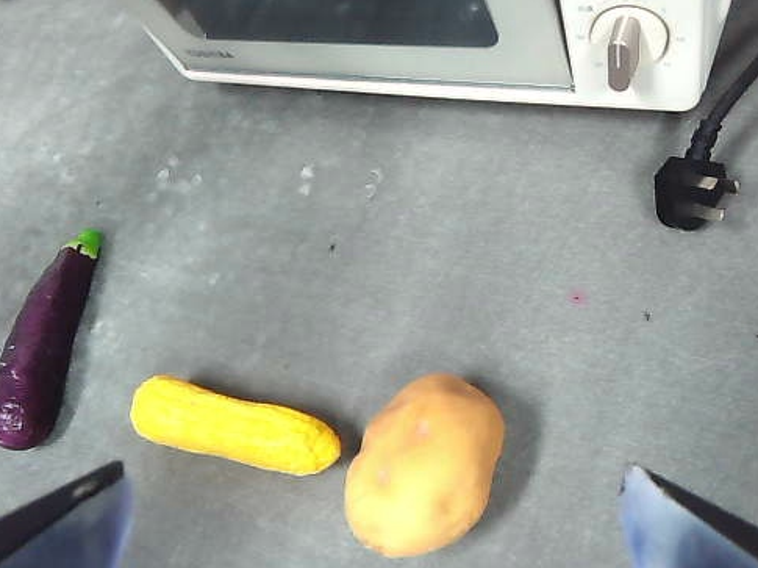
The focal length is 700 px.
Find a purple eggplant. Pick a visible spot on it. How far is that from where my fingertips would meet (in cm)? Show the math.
Where the fingertips would meet: pixel (377, 479), depth ~ 13.4 cm
Purple eggplant: pixel (30, 376), depth ~ 45.1 cm
Ahead = object depth - fingertip depth = 45.1 - 13.4 = 31.7 cm
Right of the fingertips ~ -22.1 cm
Down from the fingertips ~ -0.5 cm
Total distance = sqrt(ahead**2 + right**2 + down**2) = sqrt(31.7**2 + (-22.1)**2 + (-0.5)**2) = 38.6 cm
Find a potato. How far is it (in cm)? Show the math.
Pixel: (419, 478)
Opposite edges: (388, 557), (462, 381)
Apparent size = sqrt((462 - 388)**2 + (557 - 381)**2) = 191 px
Actual size ~ 8.9 cm
Distance from the camera = focal length * actual size / apparent size = 700 * 8.9 / 191 = 32.6 cm
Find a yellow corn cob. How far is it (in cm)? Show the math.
Pixel: (180, 415)
Opposite edges: (228, 457), (243, 401)
Apparent size = sqrt((243 - 228)**2 + (457 - 401)**2) = 58 px
Actual size ~ 3.1 cm
Distance from the camera = focal length * actual size / apparent size = 700 * 3.1 / 58 = 37.4 cm
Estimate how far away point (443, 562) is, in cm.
34.8
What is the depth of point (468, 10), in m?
0.367
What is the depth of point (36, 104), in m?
0.628
